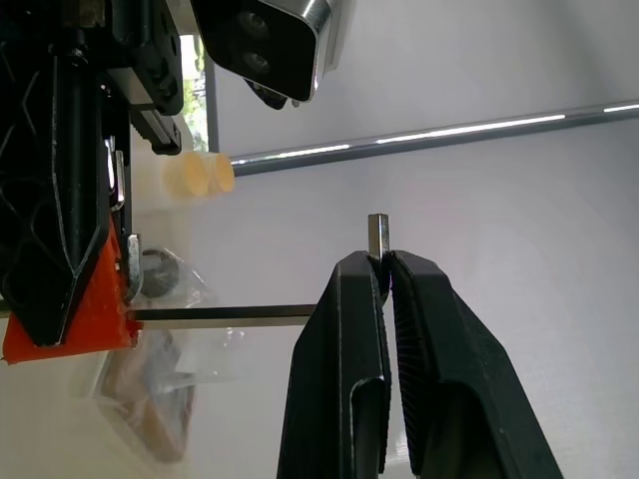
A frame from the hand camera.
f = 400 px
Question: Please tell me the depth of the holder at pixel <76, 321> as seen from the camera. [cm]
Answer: roughly 9.8 centimetres

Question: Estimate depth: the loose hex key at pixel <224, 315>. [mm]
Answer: roughly 105 millimetres

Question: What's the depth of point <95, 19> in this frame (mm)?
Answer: roughly 91 millimetres

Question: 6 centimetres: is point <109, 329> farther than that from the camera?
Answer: yes

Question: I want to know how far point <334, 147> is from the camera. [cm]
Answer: roughly 86.7 centimetres

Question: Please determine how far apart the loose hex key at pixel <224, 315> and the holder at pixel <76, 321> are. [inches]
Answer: roughly 1.4 inches

